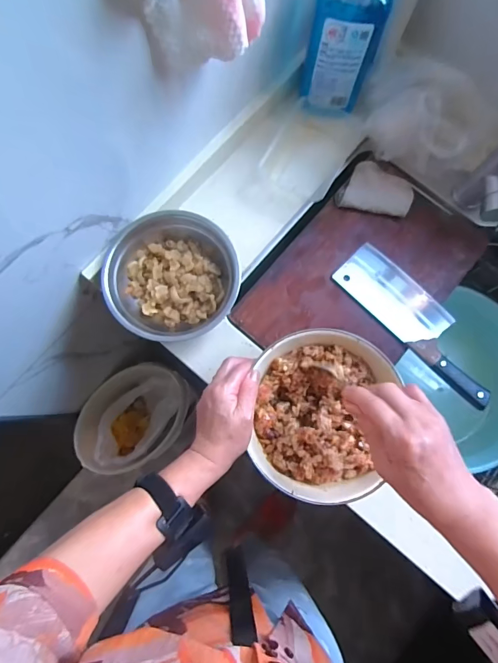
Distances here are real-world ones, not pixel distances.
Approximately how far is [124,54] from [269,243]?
302 mm

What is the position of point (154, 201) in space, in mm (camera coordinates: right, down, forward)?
(-137, -187, 547)

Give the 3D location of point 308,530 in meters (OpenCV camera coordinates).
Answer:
(0.194, 0.648, 1.235)

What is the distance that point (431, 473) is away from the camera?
307 mm

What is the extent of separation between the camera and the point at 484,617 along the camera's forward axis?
1.006ft

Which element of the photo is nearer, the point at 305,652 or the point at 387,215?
the point at 305,652

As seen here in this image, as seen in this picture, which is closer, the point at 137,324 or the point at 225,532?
the point at 137,324

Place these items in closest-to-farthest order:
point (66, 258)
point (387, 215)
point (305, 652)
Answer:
point (305, 652)
point (66, 258)
point (387, 215)

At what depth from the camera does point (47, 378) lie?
65.7cm

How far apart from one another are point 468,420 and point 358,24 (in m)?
0.651

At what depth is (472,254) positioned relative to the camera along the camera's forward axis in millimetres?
607

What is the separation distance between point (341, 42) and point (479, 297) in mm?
478

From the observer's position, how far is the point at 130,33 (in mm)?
341

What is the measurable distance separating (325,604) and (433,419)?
1.176 metres

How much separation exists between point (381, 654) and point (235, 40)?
5.020 ft

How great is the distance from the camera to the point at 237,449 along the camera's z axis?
0.423m

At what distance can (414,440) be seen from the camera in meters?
0.307

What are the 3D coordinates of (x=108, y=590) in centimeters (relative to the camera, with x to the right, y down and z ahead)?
(-12.0, 22.2, 32.5)

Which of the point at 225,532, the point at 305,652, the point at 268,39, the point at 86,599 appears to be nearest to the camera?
the point at 86,599

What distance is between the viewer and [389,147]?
58.0cm

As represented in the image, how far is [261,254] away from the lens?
0.586m

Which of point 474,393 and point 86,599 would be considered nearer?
point 86,599

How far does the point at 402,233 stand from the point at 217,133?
32.9 centimetres
